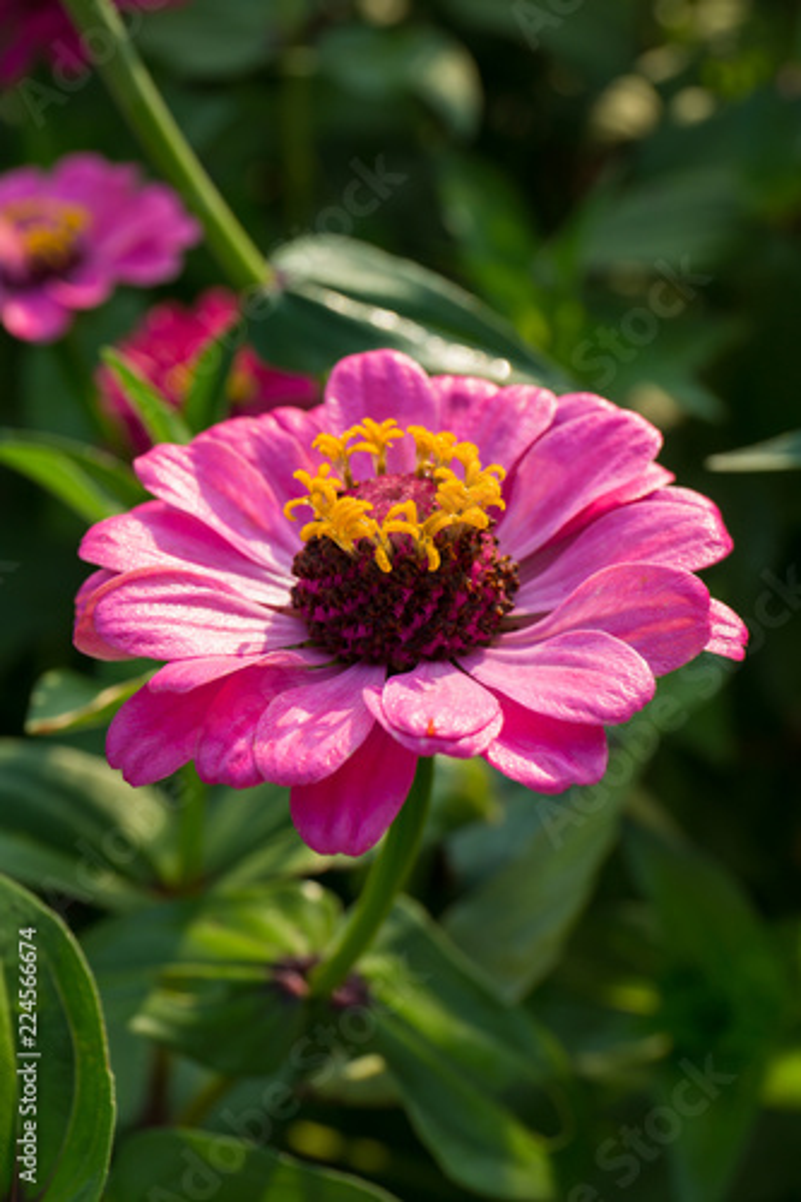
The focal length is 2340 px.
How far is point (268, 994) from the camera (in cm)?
25.3
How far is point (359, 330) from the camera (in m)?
0.272
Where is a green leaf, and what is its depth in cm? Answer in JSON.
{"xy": [556, 849], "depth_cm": 29.9}
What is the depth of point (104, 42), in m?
0.279
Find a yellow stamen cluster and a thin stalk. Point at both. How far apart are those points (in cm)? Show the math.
Yellow stamen cluster: pixel (402, 515), depth ≈ 23.7 cm
Thin stalk: pixel (378, 885), depth ≈ 23.0 cm
Difference in the image plane ≈ 3.7 cm
Depth difference = 23.7 - 23.0 = 0.7 cm
Straight-line distance = √(difference in the image plane² + depth difference²) = √(3.7² + 0.7²) = 3.8 cm
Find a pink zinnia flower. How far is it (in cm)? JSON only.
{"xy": [400, 592], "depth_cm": 22.9}
